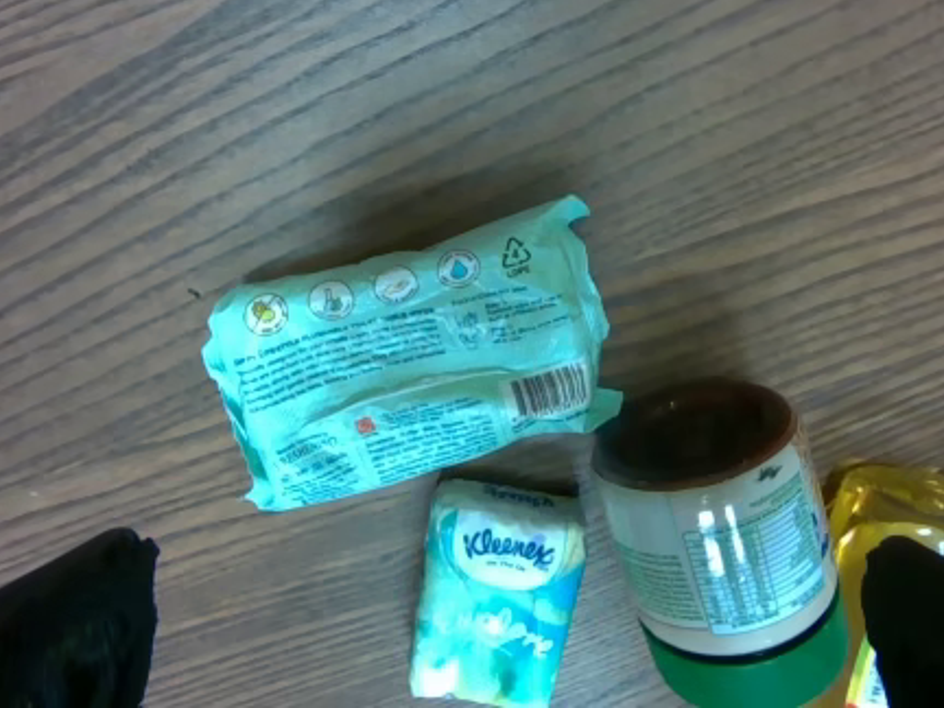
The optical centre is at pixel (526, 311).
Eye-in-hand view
### Report x, y, z in m for the green lid, relative to the camera, with axes x right, y down, z forward.
(0.060, 0.108, 0.208)

### What translation vector, in m, points from the camera to the green-lidded jar? Axes: x right, y down, z forward.
(0.049, 0.043, 0.201)

### Where would the teal packet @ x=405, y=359 be in the camera's coordinate system (x right, y down, z forward)? Give x, y, z in m.
(-0.037, 0.015, 0.216)

### Locate the teal wipes pack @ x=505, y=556 in 3D relative to the camera. Output x, y, z in m, where the axes are x right, y down, z forward.
(-0.007, 0.080, 0.231)

